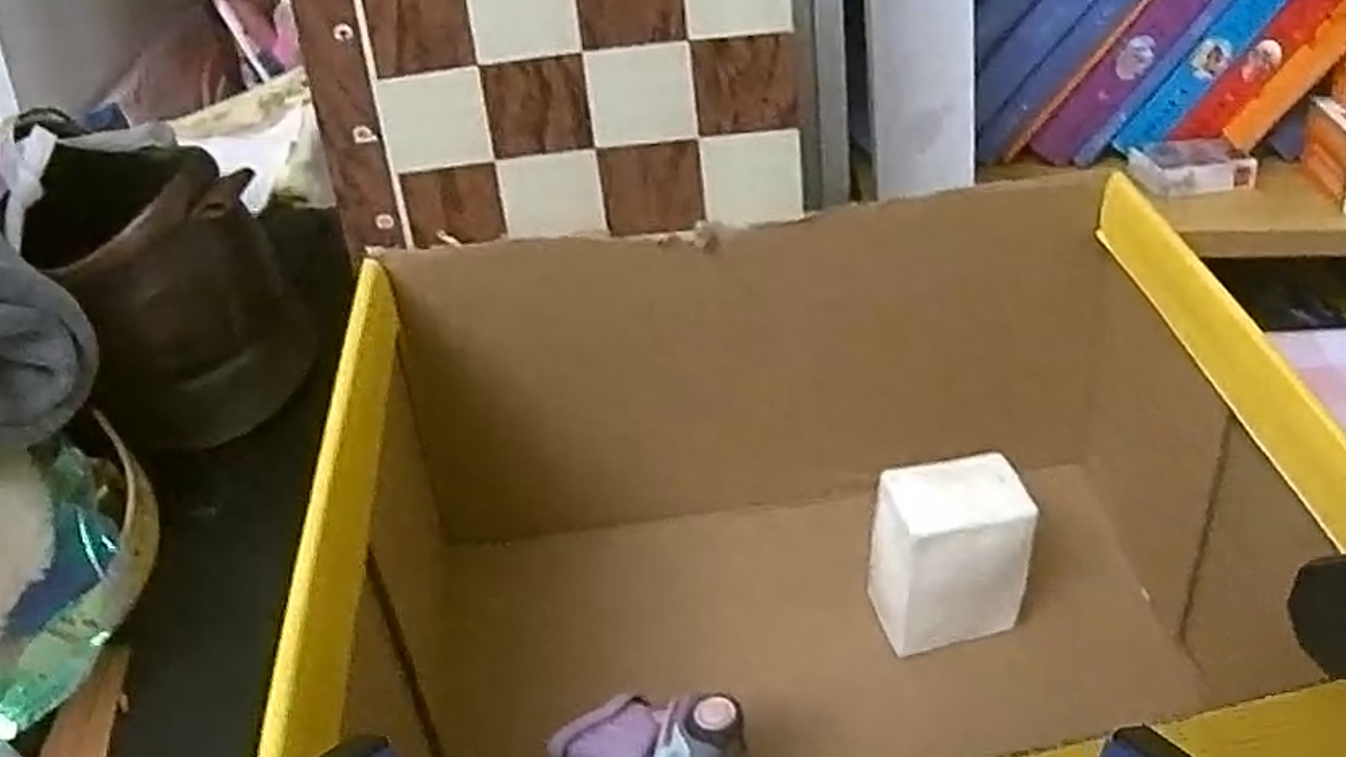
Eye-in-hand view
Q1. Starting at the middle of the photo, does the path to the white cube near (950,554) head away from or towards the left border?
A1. away from

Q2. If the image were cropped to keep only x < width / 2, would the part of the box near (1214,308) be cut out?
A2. yes

